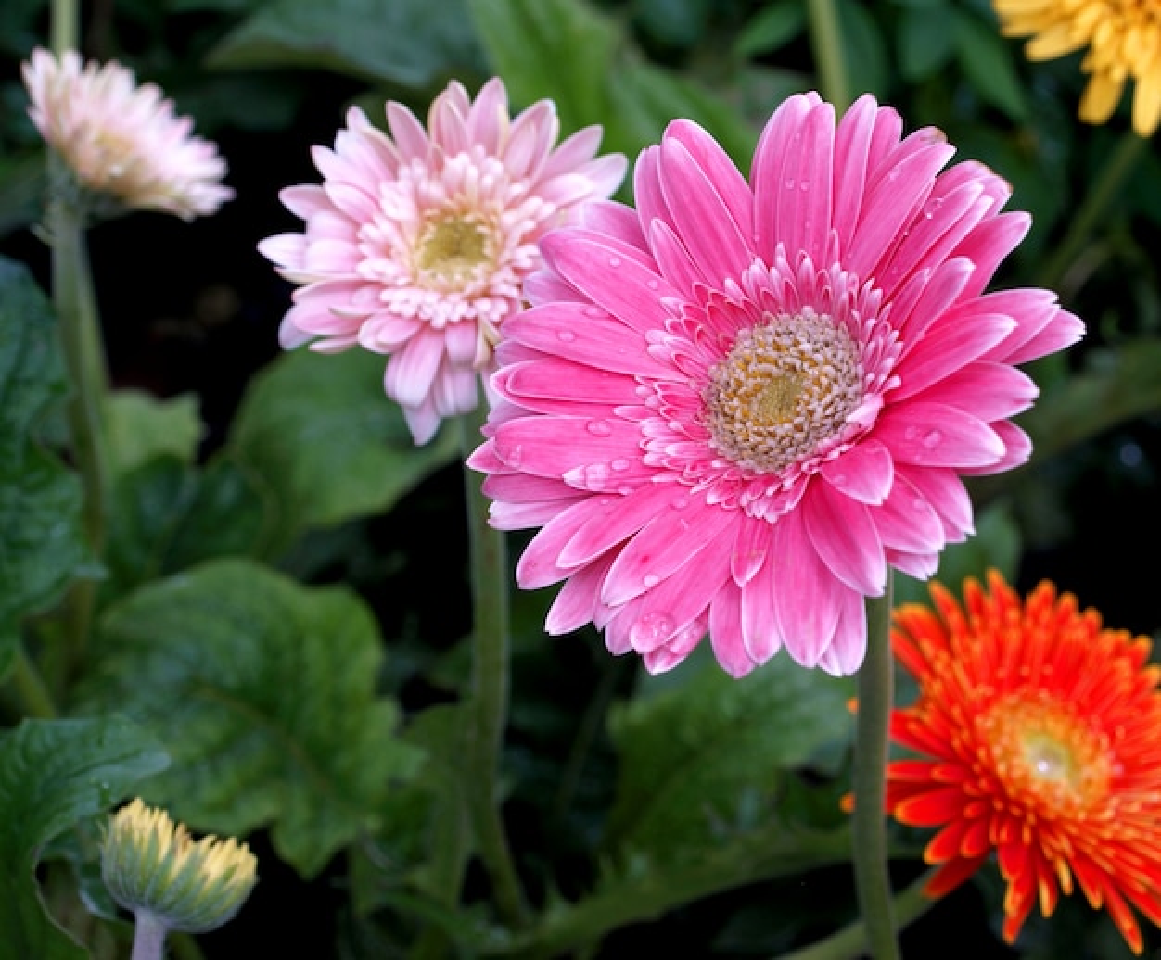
[INFO] the yellow green flower bud span: 2.5 centimetres.
[INFO] camera-to-flower stalk at [488, 686] distance: 43.2 centimetres.
[INFO] the flower stalk at [488, 686] width (real): 0.7 centimetres.
[INFO] estimated width of the pink petal at [585, 338]: 0.9 centimetres.
[INFO] width of the green leaf at [256, 705] in scene: 7.6 centimetres.
[INFO] depth order the green leaf at [256, 705] vs the pink petal at [585, 338] - farther: The green leaf.
